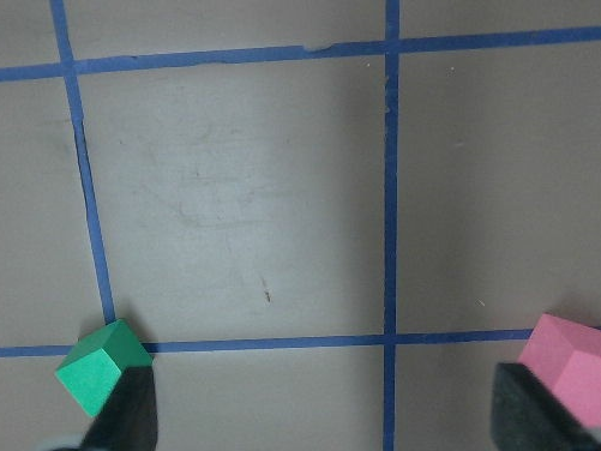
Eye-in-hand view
Quick one: depth of point (60, 410)? Measure in cm. -> around 51.4 cm
I'd like the distance from the camera to point (308, 0). Measure in cm. -> around 40.6 cm
How much distance separates the camera from point (385, 280)? Measure in cm. -> around 47.0 cm
What depth would a depth sensor at the camera report for point (82, 432)? Measure in cm. -> around 52.2 cm
How far off is point (82, 432) from point (330, 136)? Measure in cm. -> around 36.2 cm
If you measured straight from point (385, 280) to point (475, 40) with a ruler, what would you get? Measure in cm. -> around 19.7 cm
Quick one: depth of point (330, 136)? Measure in cm. -> around 43.5 cm
What distance separates point (538, 46) from the camera? Measure in cm. -> around 41.3 cm
